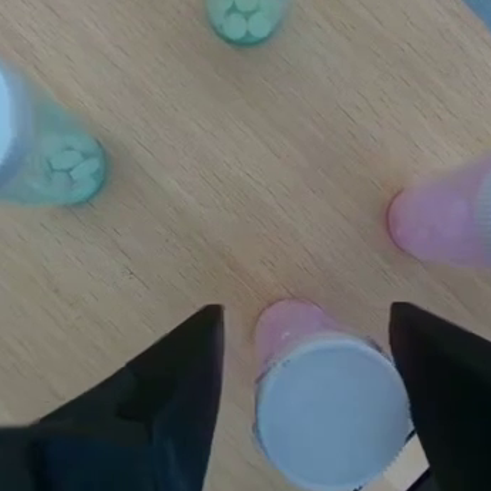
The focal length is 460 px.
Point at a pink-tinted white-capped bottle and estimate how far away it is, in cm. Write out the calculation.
Location: (328, 397)
Edges: (255, 395), (408, 397)
Size in pixels = √((408 - 255)² + (397 - 395)²) = 153 px
Real size ≈ 2.4 cm
Depth = focal length · real size / size in pixels = 460 · 2.4 / 153 = 7.2 cm
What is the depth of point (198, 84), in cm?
13.3
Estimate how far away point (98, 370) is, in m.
0.134
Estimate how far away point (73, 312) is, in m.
0.133
